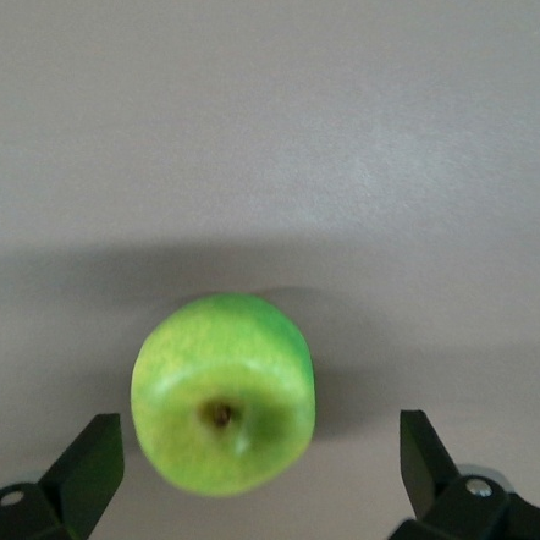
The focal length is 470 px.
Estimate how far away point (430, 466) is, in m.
0.115
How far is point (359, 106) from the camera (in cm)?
23.2
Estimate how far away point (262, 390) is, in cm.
17.7
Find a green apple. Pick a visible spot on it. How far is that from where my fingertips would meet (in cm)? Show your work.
Where the fingertips would meet: pixel (261, 420), depth: about 16.4 cm
Green apple: pixel (222, 375), depth: about 17.4 cm
Ahead = object depth - fingertip depth = 17.4 - 16.4 = 1.0 cm
Right of the fingertips: about -1.5 cm
Down from the fingertips: about -1.3 cm
Distance = sqrt(ahead^2 + right^2 + down^2) = sqrt(1.0^2 + (-1.5)^2 + (-1.3)^2) = 2.2 cm
